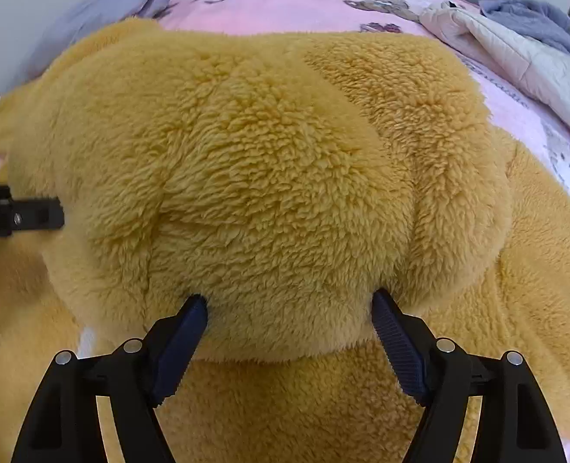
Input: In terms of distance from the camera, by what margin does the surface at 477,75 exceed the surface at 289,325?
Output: 16.2cm
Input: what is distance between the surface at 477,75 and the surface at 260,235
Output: 41.8cm
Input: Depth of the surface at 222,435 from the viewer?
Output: 10.1cm
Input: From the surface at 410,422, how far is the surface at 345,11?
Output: 56.4cm
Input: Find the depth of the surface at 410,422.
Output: 9.1cm
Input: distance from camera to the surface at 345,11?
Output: 35.6cm
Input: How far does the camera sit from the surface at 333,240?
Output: 9.4cm
